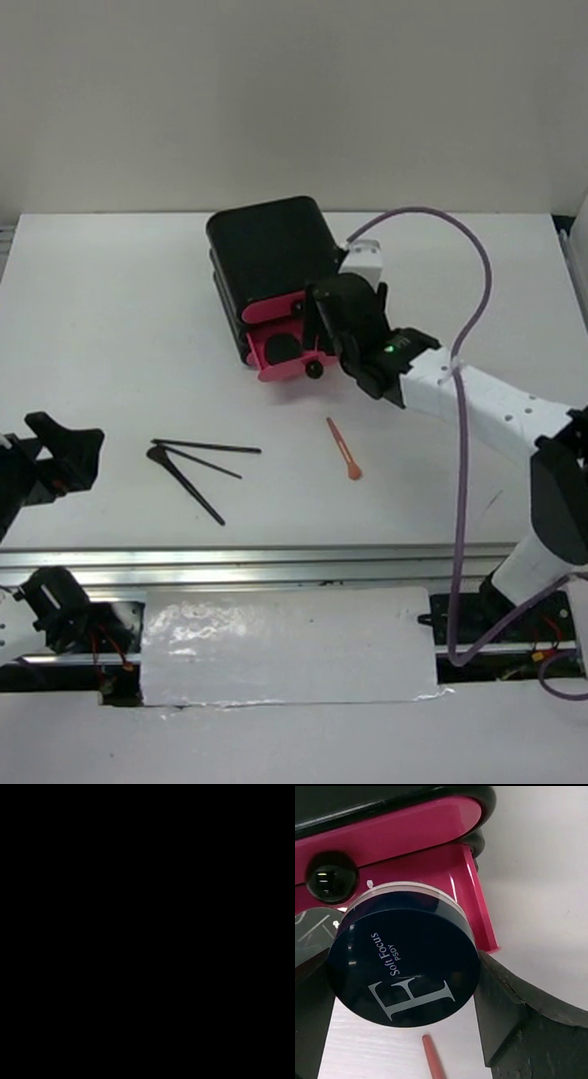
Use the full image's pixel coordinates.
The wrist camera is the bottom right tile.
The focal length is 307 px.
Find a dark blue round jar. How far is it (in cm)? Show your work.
Location: (408, 959)
Edge pixels: (329, 954), (476, 954)
Size in pixels = 476 − 329 = 147 px
Physical size ≈ 5.9 cm
Distance = focal length × physical size / size in pixels = 307 × 5.9 / 147 = 12.3 cm
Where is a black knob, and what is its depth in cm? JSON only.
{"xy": [332, 876], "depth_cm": 16.3}
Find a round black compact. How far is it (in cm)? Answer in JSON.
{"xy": [307, 940], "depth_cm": 22.4}
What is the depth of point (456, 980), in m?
0.125
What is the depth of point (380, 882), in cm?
23.8
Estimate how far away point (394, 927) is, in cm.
11.7
